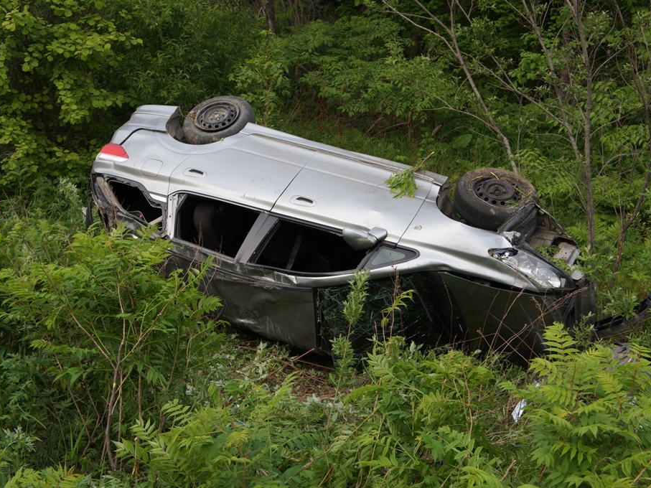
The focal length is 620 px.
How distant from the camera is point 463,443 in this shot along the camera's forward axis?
8.42 ft

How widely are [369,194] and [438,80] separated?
3.16 meters

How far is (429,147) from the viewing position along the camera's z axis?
28.1 ft

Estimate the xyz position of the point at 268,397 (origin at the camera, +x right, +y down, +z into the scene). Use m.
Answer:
(-0.28, 0.76, 3.08)

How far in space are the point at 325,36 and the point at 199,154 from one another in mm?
4548

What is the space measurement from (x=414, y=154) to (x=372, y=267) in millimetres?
4541

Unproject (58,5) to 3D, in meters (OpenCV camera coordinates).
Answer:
(-2.83, -2.53, 6.58)

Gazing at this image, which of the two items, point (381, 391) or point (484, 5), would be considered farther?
point (484, 5)

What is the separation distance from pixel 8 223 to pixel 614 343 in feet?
15.6

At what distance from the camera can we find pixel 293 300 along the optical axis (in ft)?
15.3

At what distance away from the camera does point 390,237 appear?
4.47 metres

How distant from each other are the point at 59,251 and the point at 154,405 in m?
1.25

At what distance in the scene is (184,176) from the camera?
5003 millimetres

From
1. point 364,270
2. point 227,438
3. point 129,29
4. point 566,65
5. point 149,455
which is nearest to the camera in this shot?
point 227,438

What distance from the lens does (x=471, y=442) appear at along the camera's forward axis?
2.56 meters

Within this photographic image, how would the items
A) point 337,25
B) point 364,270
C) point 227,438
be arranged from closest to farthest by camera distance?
point 227,438 → point 364,270 → point 337,25

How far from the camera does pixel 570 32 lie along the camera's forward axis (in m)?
7.83

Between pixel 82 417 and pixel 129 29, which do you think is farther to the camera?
pixel 129 29

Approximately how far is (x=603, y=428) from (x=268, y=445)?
136cm

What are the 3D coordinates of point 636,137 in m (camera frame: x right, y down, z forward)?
(3.35, -1.15, 6.73)

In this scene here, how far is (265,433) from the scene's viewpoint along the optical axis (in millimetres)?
2642

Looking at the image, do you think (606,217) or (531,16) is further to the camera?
(606,217)

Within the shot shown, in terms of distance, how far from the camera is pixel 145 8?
732 centimetres
